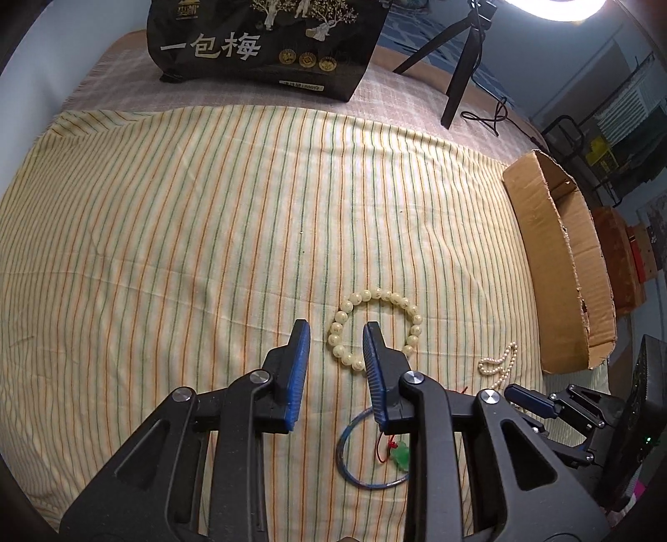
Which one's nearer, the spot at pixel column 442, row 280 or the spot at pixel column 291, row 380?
the spot at pixel column 291, row 380
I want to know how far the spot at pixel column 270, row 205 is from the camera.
roughly 16.8cm
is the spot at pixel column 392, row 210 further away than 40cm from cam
no
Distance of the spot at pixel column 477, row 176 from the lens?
roughly 25.1cm
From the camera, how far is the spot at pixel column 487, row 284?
roughly 19.9cm
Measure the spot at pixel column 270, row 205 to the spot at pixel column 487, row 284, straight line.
roughly 19.1cm
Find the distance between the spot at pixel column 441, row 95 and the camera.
roughly 32.0cm
